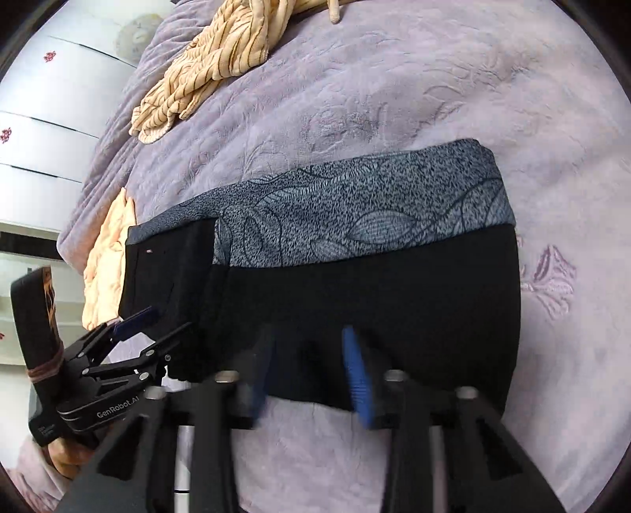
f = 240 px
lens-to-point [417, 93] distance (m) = 0.161
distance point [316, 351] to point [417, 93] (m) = 0.232
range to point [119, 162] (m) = 0.489
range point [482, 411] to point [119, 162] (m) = 0.830
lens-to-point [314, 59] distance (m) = 0.215
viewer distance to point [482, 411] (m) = 0.056
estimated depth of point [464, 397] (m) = 0.066
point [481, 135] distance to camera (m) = 0.131
